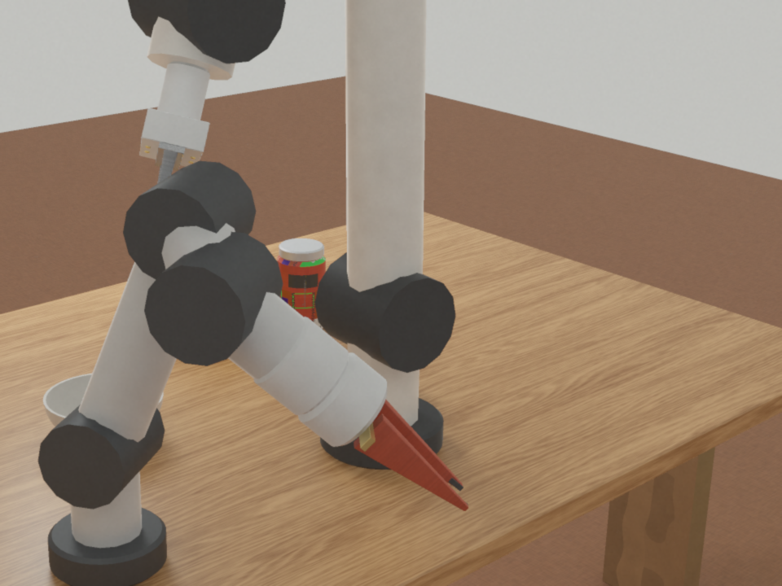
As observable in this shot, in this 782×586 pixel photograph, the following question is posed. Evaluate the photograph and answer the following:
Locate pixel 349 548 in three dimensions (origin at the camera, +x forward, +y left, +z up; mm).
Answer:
(1406, 41, -257)

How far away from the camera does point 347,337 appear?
1.55 metres

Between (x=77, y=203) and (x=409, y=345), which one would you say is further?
(x=77, y=203)

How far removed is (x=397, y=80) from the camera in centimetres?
143.6

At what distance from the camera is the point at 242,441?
1623mm

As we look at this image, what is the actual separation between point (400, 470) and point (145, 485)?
0.42 metres

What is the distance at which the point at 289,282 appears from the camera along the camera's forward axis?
1902 millimetres

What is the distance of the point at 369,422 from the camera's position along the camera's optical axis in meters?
1.18

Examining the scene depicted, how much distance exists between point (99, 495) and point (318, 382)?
0.890 ft

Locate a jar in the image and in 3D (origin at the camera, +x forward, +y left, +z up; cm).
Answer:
(301, 274), at (189.5, 12.1, 2.5)

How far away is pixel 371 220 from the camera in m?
1.49

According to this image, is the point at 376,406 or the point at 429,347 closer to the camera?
the point at 376,406

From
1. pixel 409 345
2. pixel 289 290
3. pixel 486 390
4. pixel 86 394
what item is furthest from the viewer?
pixel 289 290

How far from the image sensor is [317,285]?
191.0cm

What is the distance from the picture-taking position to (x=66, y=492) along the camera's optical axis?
129.8 centimetres

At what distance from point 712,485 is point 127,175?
10.839 ft

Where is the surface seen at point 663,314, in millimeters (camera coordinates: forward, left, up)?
(2045, -399, -32)

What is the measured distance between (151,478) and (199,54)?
48.7cm
